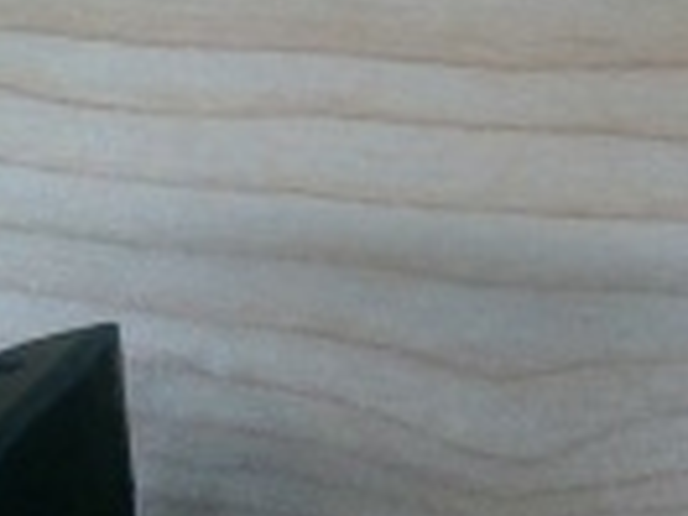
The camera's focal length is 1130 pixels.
Seen from the camera, the spot at (487, 132) lies at a depth of 12.4 cm.
In this image, the depth of the spot at (398, 221) is roughly 11.9 cm.
From the viewpoint of this photo, the spot at (502, 132) is 12.4 cm away.
Judging by eye, the spot at (622, 388) is 10.6 cm from the camera.
